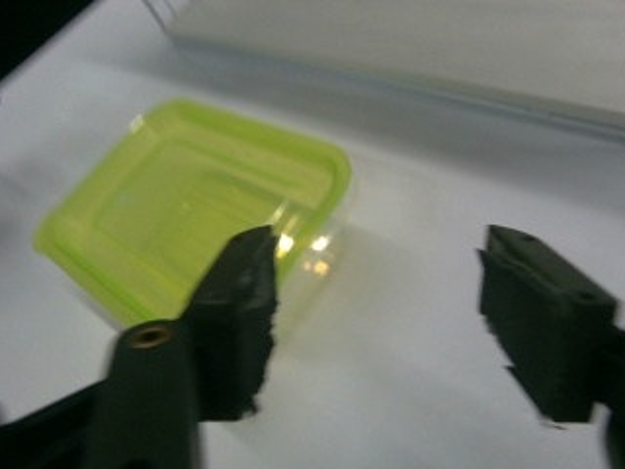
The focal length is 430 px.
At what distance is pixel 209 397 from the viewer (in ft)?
0.248

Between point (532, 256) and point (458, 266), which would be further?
point (458, 266)

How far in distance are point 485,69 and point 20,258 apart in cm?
32.6

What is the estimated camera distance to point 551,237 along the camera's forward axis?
18.1 centimetres

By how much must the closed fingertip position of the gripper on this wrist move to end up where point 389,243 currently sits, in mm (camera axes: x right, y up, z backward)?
(22, 2, -98)

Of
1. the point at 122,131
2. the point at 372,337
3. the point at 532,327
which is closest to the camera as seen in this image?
the point at 532,327

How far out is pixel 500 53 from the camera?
0.227 m

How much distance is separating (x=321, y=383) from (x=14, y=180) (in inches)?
12.77

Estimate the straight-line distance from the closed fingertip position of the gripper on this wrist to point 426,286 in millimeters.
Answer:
89

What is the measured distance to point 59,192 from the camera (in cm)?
33.5

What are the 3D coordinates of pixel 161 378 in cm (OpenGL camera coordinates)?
(-2.1, -2.0, -6.1)

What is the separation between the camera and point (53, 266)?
11.50 inches

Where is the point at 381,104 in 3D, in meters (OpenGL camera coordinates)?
(0.044, 0.081, -0.262)

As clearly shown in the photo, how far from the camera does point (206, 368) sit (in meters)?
0.074

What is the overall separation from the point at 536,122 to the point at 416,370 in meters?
0.142

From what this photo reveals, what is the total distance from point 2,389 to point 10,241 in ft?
0.388

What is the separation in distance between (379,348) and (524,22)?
201 millimetres

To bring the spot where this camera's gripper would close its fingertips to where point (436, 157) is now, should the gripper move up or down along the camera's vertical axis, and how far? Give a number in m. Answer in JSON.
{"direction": "up", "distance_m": 0.048}

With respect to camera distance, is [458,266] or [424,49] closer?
[458,266]

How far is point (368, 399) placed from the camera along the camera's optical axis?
175 mm

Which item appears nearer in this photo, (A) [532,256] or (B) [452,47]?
(A) [532,256]

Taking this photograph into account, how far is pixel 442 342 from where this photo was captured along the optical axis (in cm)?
17.6

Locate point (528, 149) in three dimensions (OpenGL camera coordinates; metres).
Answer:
(0.110, 0.043, -0.208)

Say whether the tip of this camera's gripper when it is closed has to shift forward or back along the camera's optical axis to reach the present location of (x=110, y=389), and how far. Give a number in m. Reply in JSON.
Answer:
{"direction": "back", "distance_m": 0.051}

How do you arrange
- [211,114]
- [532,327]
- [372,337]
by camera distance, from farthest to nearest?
[211,114]
[372,337]
[532,327]

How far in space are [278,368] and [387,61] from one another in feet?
0.620

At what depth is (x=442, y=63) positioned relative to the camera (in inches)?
9.45
